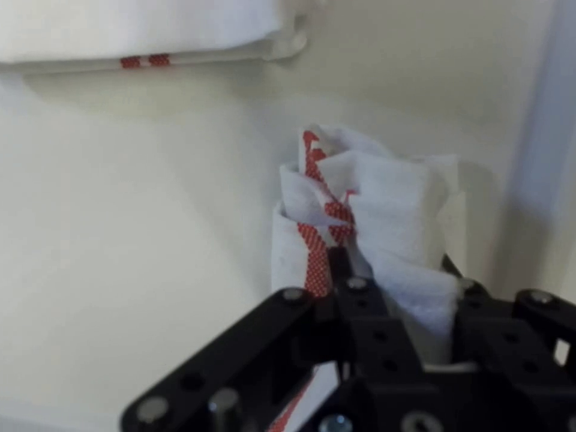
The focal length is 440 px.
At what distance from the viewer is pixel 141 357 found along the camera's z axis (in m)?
0.25

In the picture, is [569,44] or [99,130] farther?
[99,130]

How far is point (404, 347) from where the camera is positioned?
0.307 feet

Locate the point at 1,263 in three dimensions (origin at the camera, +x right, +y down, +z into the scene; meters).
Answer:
(-0.160, 0.026, 0.251)

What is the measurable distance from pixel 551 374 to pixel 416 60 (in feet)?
0.49

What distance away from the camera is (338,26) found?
7.75 inches

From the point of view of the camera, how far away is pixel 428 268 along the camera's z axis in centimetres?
13.4

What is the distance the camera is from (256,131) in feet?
0.70

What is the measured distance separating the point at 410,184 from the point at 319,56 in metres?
0.09

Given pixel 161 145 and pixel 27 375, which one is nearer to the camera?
pixel 161 145

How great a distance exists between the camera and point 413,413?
73mm

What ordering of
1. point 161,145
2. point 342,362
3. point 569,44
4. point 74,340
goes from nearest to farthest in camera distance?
point 342,362 < point 569,44 < point 161,145 < point 74,340

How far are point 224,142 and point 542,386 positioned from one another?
170mm

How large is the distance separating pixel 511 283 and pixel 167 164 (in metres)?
0.18

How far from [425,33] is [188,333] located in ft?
0.63

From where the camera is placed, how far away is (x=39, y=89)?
0.22 meters

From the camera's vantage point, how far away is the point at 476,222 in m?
0.21

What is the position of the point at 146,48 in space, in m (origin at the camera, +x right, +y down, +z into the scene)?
(-0.063, -0.074, 0.197)

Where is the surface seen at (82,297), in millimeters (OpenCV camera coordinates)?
(-114, 45, 248)

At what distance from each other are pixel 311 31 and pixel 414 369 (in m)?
0.16

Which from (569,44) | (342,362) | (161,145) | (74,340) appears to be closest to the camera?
(342,362)

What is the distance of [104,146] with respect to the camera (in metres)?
0.23

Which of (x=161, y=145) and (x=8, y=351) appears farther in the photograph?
(x=8, y=351)
